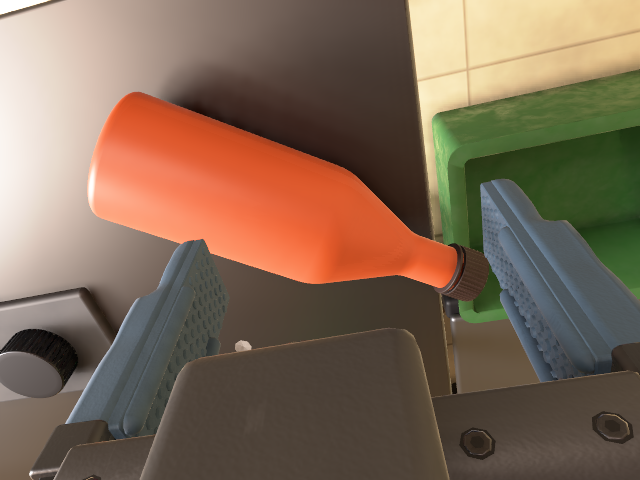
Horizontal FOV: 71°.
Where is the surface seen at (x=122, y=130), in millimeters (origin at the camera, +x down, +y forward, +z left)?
(-51, 207, 91)

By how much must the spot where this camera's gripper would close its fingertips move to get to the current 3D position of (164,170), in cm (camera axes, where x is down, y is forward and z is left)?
(-3.4, 5.2, 8.1)

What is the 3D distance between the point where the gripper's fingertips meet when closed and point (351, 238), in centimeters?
7.3

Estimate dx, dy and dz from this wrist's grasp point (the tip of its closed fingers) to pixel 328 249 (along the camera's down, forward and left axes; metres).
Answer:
(0.003, 0.069, 0.004)

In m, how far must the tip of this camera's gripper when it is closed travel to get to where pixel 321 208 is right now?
0.069

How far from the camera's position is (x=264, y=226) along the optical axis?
22.1 cm

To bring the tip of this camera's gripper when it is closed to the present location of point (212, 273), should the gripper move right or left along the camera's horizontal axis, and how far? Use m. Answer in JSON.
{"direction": "left", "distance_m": 0.047}

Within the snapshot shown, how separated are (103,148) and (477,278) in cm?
20.9

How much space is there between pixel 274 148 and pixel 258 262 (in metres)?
0.060

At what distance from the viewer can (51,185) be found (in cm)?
28.8

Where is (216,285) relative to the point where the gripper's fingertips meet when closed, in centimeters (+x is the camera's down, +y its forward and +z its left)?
(1.5, 0.2, 4.6)

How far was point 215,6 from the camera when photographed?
23.1cm

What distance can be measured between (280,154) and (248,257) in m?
0.056

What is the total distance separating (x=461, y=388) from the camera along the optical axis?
1.359m

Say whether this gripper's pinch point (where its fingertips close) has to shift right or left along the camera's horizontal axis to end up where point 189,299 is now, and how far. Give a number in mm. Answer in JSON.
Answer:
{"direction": "left", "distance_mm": 47}

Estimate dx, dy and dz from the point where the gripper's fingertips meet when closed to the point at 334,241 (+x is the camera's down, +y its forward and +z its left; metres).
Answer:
(-0.001, 0.069, 0.001)

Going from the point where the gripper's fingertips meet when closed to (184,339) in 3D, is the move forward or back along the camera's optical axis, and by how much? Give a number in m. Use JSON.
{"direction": "back", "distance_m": 0.029}

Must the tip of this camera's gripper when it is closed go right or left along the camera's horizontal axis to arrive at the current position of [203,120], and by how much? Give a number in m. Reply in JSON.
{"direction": "left", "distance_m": 0.068}

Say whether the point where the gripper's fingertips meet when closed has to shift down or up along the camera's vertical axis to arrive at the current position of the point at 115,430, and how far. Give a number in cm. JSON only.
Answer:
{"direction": "down", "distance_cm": 3.9}

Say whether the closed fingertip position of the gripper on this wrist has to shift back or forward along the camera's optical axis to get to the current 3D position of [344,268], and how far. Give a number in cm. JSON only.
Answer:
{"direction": "forward", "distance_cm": 8.1}
